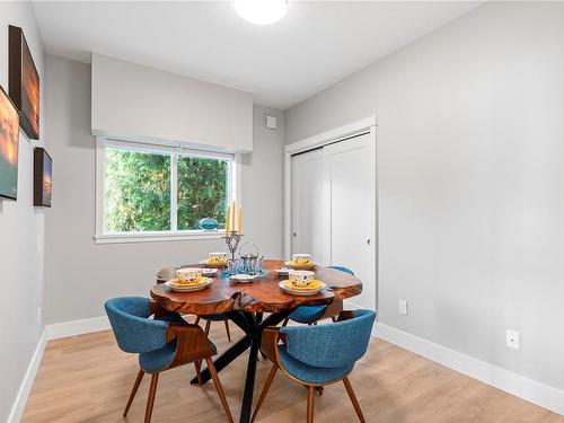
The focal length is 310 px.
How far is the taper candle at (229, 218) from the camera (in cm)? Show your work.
Endpoints: (231, 203), (228, 236)
True size ≈ 21.1 cm
Apparent size = sqrt((231 - 228)^2 + (236 - 203)^2) = 33 px
Distance = focal length * true size / apparent size = 310 * 21.1 / 33 = 198.2 cm
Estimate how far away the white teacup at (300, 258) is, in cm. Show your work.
Endpoints: (291, 260), (311, 260)
True size ≈ 15.1 cm
Apparent size = 311 - 291 = 20 px
Distance = focal length * true size / apparent size = 310 * 15.1 / 20 = 234.1 cm
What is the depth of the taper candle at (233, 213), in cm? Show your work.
Endpoints: (234, 199), (232, 231)
True size ≈ 20.6 cm
Apparent size = sqrt((234 - 232)^2 + (231 - 199)^2) = 32 px
Distance = focal length * true size / apparent size = 310 * 20.6 / 32 = 199.6 cm
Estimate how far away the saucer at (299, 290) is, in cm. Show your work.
Endpoints: (278, 286), (325, 286)
True size ≈ 24.4 cm
Apparent size = 325 - 278 = 47 px
Distance = focal length * true size / apparent size = 310 * 24.4 / 47 = 160.9 cm
